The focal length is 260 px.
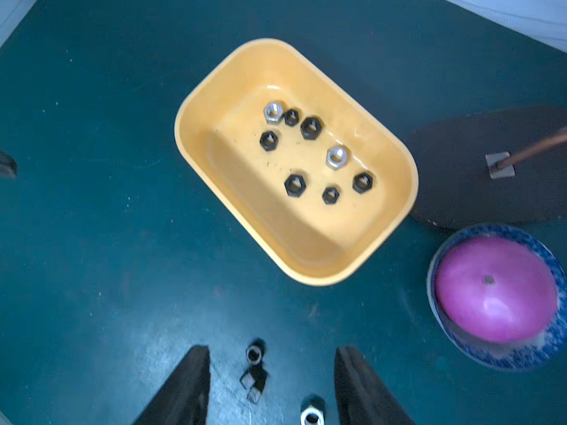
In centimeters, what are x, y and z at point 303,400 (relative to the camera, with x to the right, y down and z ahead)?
(2.1, 19.0, 28.7)

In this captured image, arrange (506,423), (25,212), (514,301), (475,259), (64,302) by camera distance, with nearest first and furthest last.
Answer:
(514,301) < (475,259) < (506,423) < (64,302) < (25,212)

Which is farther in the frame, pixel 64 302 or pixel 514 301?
pixel 64 302

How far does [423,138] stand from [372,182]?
7.5cm

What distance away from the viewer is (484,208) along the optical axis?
305 millimetres

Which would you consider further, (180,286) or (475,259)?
(180,286)

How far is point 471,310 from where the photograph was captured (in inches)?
9.34

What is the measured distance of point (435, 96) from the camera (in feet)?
1.16

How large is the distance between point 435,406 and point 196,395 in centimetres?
30.5

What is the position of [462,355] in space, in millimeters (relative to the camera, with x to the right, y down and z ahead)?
(186, 141, 292)

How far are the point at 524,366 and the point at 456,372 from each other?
0.202ft

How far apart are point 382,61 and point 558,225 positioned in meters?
0.27

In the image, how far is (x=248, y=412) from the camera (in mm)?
287

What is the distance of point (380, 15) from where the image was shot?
384mm

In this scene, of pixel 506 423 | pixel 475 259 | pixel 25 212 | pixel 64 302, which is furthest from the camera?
pixel 25 212

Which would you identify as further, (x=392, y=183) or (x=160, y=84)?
(x=160, y=84)

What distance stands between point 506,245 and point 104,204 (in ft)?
1.48

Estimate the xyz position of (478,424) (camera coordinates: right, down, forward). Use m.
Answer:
(0.193, 0.198, 0.279)

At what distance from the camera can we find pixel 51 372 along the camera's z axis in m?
0.30

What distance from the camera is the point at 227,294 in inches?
12.33

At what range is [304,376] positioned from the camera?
29.2cm

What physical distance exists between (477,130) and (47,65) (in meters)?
0.61

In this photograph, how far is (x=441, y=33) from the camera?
0.37 meters
